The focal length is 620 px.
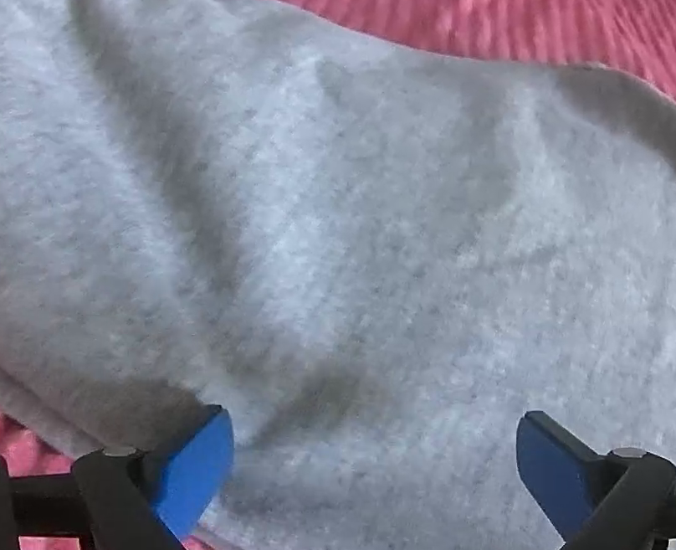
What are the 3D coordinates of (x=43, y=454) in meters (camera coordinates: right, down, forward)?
(-0.081, 0.048, 0.153)

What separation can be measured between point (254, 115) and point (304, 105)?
0.02 metres

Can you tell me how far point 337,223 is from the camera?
21.1cm

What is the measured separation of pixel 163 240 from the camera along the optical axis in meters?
0.19

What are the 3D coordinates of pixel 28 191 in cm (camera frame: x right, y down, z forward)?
(-9.5, -2.5, 17.5)

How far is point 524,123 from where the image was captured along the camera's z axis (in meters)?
0.25

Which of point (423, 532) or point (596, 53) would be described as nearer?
point (423, 532)

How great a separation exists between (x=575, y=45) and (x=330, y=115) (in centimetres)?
21.3

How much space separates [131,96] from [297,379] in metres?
0.12

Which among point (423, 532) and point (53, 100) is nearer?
point (423, 532)

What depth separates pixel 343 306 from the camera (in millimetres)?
193

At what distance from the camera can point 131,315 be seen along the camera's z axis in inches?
6.72

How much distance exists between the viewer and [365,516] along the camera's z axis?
155 millimetres

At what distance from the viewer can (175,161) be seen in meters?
0.21

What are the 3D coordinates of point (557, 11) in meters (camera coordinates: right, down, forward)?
(0.146, -0.178, 0.379)

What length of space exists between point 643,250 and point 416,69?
4.77 inches

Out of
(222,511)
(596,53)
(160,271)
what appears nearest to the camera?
(222,511)

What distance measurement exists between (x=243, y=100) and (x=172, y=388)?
11.0 cm

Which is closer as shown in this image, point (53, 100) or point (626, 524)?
point (626, 524)

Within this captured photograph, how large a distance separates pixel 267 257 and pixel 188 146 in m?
0.05

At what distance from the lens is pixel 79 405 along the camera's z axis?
0.15m

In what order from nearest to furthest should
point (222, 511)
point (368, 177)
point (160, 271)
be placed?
point (222, 511)
point (160, 271)
point (368, 177)

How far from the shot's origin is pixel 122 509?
0.08 meters
